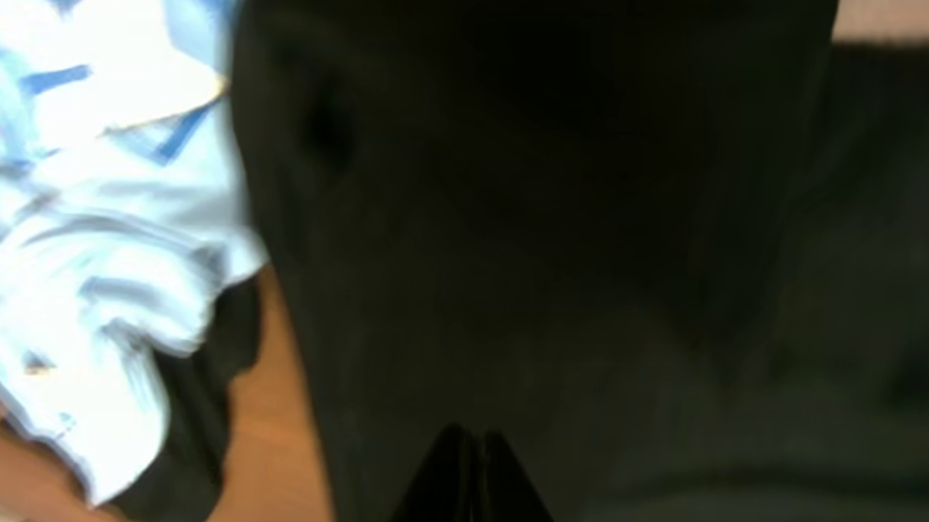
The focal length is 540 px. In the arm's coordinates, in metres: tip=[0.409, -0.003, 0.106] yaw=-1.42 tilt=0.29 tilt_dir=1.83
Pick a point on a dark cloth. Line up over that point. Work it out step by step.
Dark cloth: at (631, 210)
Going straight down, the gripper lands at: (566, 212)
Error right in the image ≈ 0.022 m
Error up in the image ≈ 0.004 m
Image right, in the arm's axes = (cos(yaw), sin(yaw)) = (cos(-1.42), sin(-1.42)) = (0.150, -0.989)
Image up, in the arm's axes = (-sin(yaw), cos(yaw)) = (0.989, 0.150)
Move = error right × image right + error up × image up = 0.022 × (0.150, -0.989) + 0.004 × (0.989, 0.150) = (0.007, -0.021) m
Target = tip + move = (0.409, -0.003) + (0.007, -0.021) = (0.416, -0.024) m
Distance to move = √(0.007² + (-0.021)²) = 0.022 m
Already lined up (within 0.02 m)? 0.022 ≥ 0.02, so no
